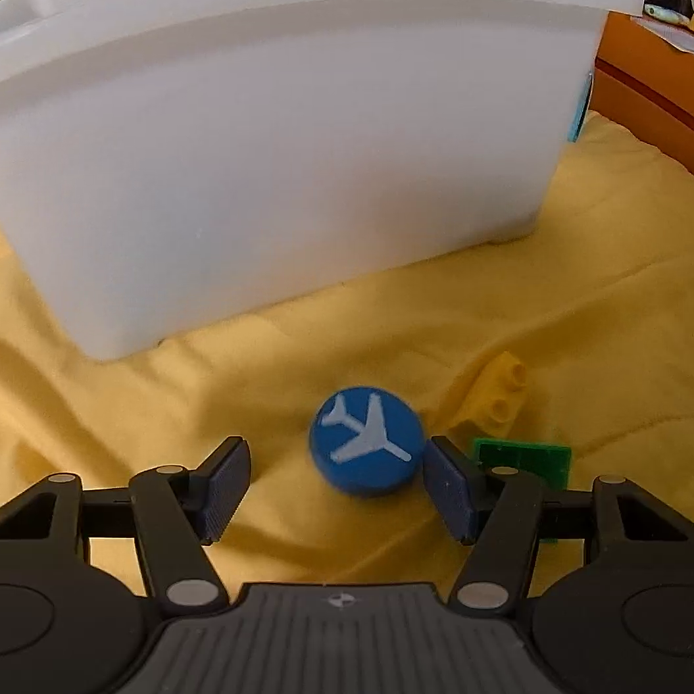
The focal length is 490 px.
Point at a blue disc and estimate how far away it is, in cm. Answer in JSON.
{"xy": [368, 438], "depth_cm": 15.4}
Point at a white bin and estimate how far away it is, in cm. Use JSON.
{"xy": [199, 132], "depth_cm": 13.1}
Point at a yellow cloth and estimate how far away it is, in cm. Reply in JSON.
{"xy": [671, 346], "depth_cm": 18.9}
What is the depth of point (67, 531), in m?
0.070
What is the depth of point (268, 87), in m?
0.128
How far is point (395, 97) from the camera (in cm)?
14.7
